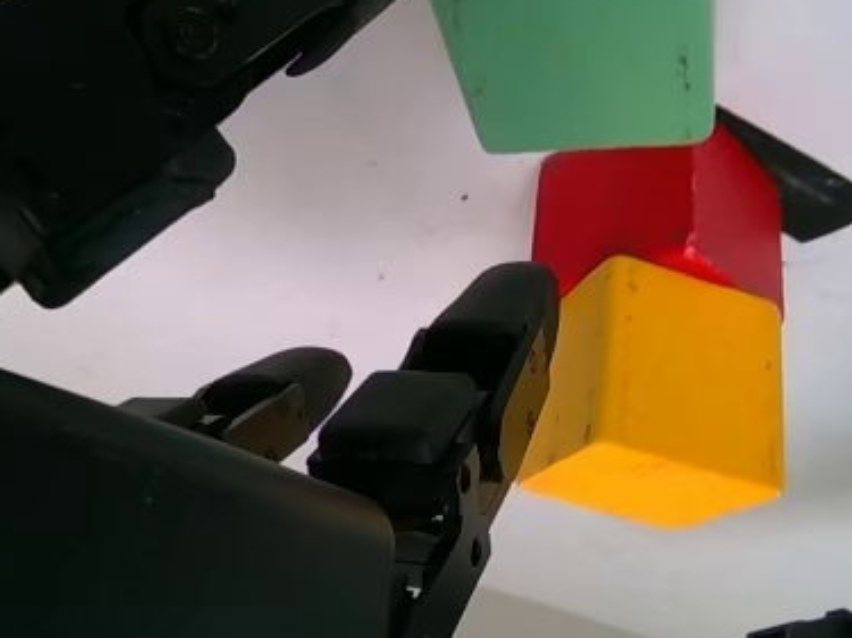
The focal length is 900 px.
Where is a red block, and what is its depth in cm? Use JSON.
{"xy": [685, 210], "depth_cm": 20.9}
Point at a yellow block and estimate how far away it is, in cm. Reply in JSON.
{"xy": [660, 427], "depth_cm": 19.3}
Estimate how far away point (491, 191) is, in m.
0.280
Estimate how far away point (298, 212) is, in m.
0.319
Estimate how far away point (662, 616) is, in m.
0.737
